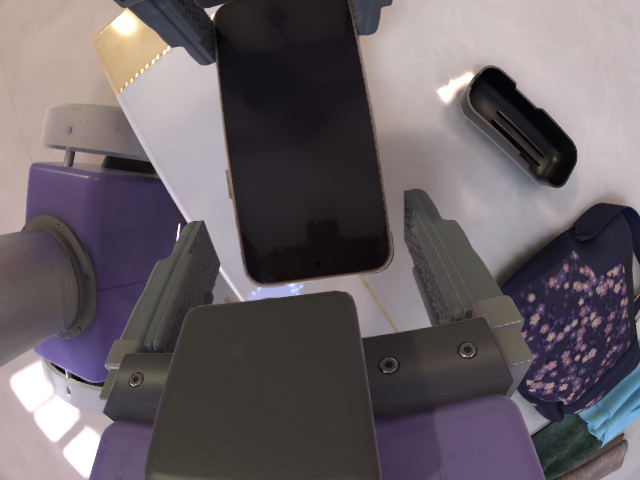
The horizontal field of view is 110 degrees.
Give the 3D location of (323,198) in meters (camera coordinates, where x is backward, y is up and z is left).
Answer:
(-0.166, 0.021, -0.002)

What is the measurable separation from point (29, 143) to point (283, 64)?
1.086m

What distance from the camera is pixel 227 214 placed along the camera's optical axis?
0.270 m

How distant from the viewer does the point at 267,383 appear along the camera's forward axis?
0.140 ft

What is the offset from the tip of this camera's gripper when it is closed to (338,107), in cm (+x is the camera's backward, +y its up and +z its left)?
(-0.1, 6.2, -1.6)

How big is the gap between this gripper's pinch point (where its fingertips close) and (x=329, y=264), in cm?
2.5

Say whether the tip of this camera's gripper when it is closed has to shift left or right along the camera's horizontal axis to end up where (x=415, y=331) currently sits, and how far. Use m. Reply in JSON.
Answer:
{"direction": "right", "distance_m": 0.029}

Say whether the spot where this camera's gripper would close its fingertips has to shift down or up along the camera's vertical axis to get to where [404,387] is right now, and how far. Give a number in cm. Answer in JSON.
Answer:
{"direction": "down", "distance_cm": 3.5}

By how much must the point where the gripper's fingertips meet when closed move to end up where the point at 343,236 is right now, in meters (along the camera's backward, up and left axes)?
(-0.010, -0.003, -0.019)

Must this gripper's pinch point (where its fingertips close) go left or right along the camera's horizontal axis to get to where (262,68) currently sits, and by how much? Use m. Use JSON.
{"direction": "left", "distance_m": 0.023}

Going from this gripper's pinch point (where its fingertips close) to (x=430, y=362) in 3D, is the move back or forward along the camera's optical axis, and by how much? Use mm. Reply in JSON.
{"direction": "back", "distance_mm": 94}

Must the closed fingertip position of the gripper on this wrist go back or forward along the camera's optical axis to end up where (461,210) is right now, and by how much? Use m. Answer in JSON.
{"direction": "forward", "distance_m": 0.105}

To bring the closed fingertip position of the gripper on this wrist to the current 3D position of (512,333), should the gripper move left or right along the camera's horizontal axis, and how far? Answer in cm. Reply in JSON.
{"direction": "right", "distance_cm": 5.8}

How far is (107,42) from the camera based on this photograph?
0.814 ft

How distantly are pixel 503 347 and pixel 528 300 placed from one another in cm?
20.2

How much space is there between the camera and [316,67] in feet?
0.512

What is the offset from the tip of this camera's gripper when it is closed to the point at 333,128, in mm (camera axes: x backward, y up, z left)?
(-2, 51, -14)

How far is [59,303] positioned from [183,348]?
0.430m

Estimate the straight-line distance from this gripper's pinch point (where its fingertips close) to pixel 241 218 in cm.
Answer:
3.6

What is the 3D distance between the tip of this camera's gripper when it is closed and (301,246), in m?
0.015
